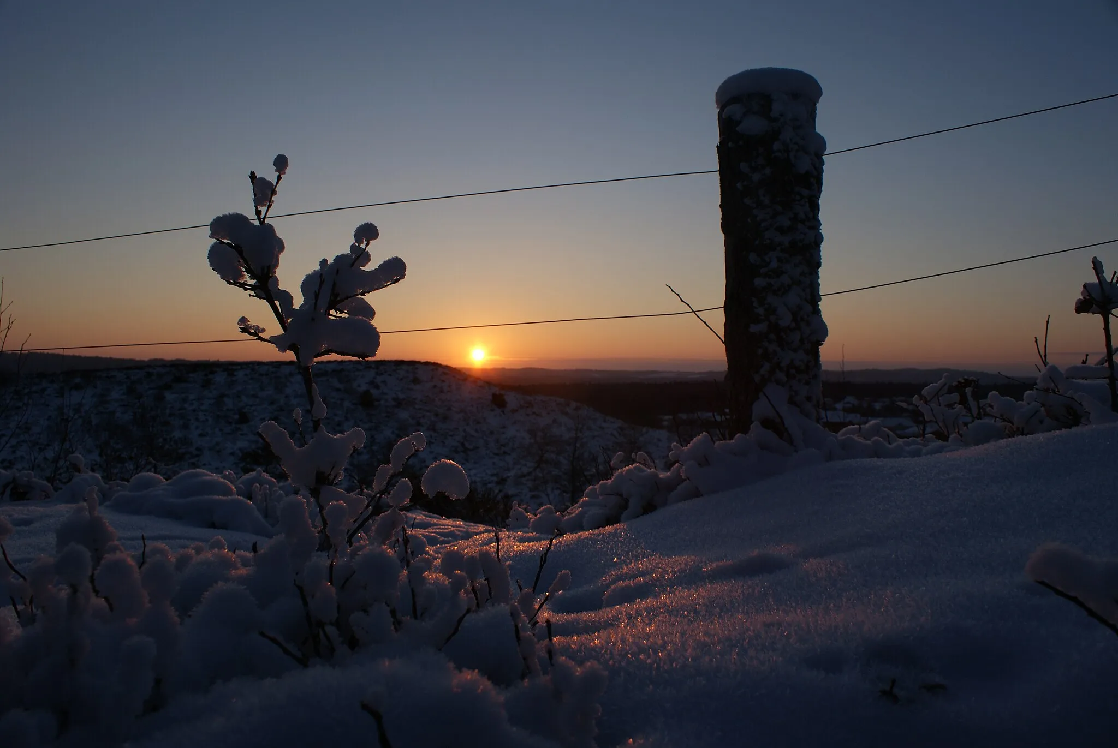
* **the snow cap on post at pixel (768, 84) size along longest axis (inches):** 6
